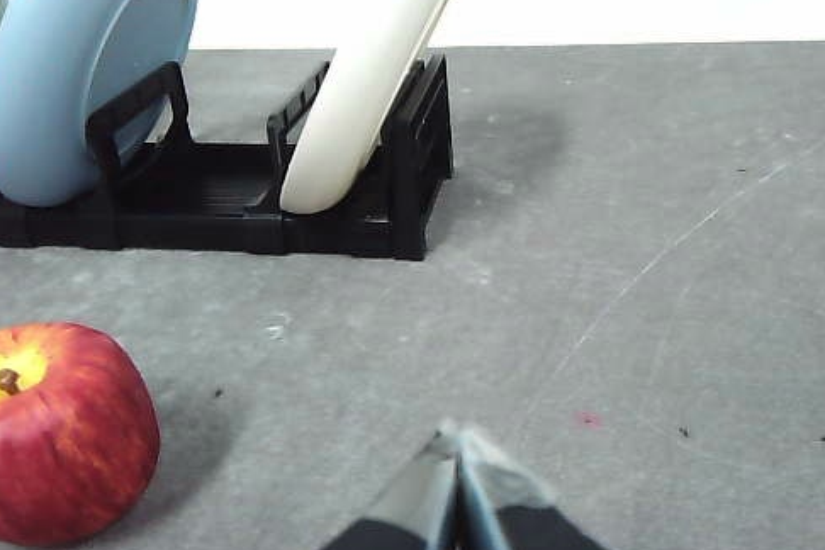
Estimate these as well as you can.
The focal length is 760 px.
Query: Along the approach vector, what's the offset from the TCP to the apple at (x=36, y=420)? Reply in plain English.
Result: In the gripper's forward direction, the gap from the tips to the apple at (x=36, y=420) measures 8.8 centimeters.
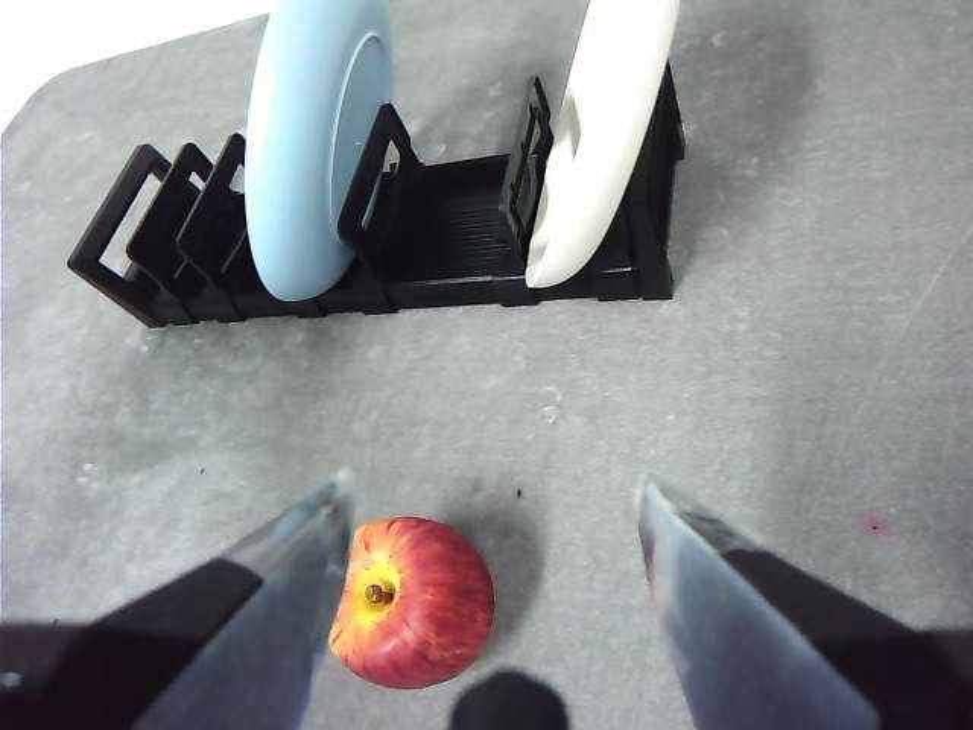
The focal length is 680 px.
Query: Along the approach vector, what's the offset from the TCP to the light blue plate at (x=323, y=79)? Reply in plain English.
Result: In the gripper's forward direction, the gap from the tips to the light blue plate at (x=323, y=79) measures 22.9 centimeters.
